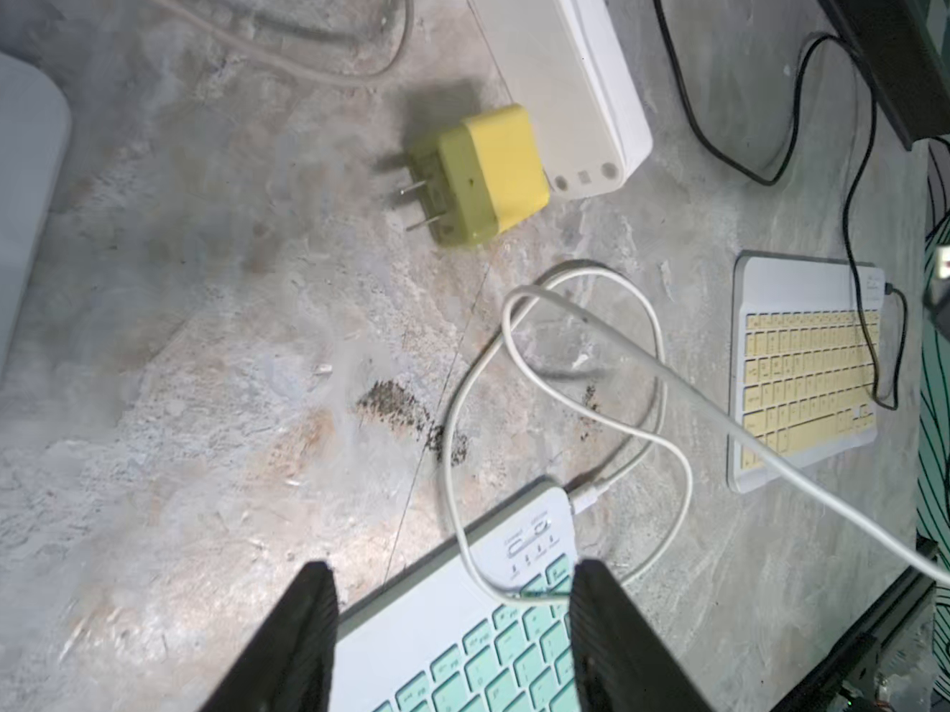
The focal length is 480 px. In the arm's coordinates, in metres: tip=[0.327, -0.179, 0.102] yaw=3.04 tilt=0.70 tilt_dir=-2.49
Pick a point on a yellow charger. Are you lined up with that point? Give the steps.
Yellow charger: at (476, 165)
Going straight down, the gripper lands at: (313, 457)
Offset right in the picture ≈ 0.051 m
Offset up in the picture ≈ 0.099 m
Picture right, in the arm's axes = (cos(yaw), sin(yaw)) = (cos(3.04), sin(3.04)) = (-0.995, 0.101)
Picture up, in the arm's axes = (-sin(yaw), cos(yaw)) = (-0.101, -0.995)
Move = offset right * picture right + offset up * picture up = 0.051 * (-0.995, 0.101) + 0.099 * (-0.101, -0.995) = (-0.061, -0.093) m
New position = tip + move = (0.327, -0.179) + (-0.061, -0.093) = (0.266, -0.272) m
Length of the move = sqrt((-0.061)^2 + (-0.093)^2) = 0.111 m
Lined up (within 0.02 m)? 0.111 >= 0.02, so no
